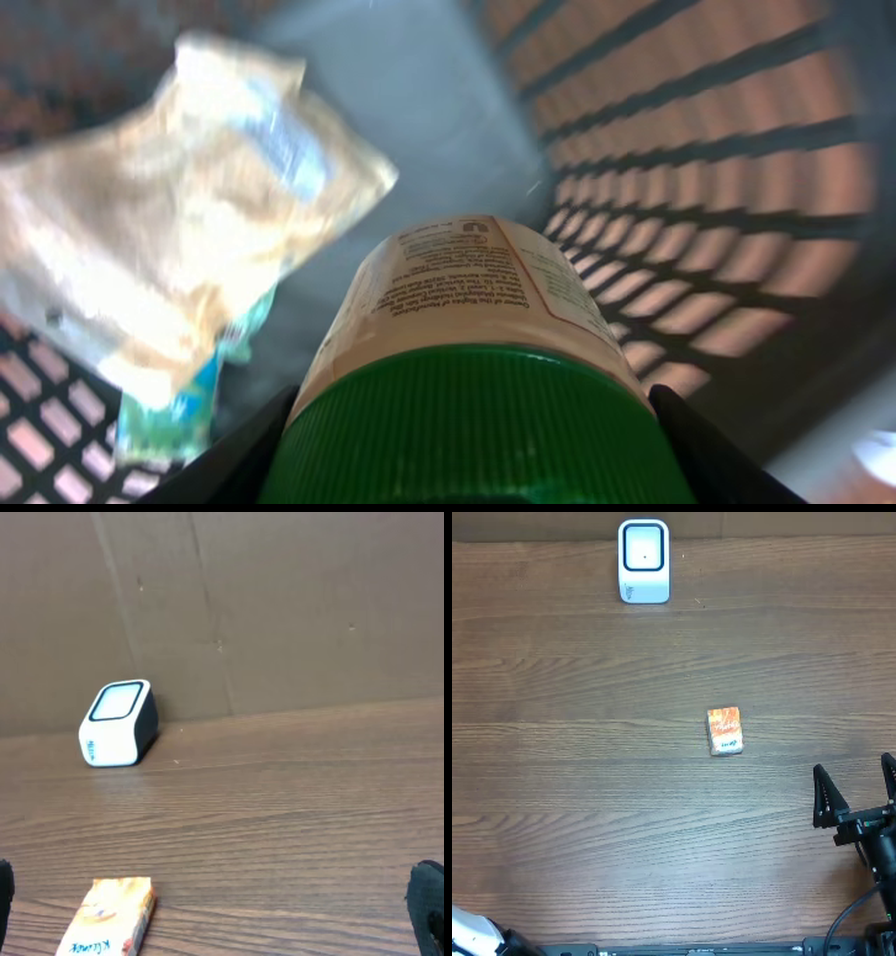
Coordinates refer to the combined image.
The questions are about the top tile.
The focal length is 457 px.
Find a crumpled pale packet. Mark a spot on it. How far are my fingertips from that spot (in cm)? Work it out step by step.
Where the fingertips would meet: pixel (445, 414), depth ≈ 9.5 cm
Crumpled pale packet: pixel (169, 210), depth ≈ 26.8 cm
Forward = object depth - fingertip depth = 26.8 - 9.5 = 17.3 cm
Right of the fingertips ≈ -16.5 cm
Down from the fingertips ≈ -5.9 cm
Straight-line distance = sqrt(forward^2 + right^2 + down^2) = sqrt(17.3^2 + (-16.5)^2 + (-5.9)^2) = 24.6 cm
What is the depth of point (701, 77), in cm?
20.2
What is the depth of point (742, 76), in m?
0.187
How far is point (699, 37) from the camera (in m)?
0.192
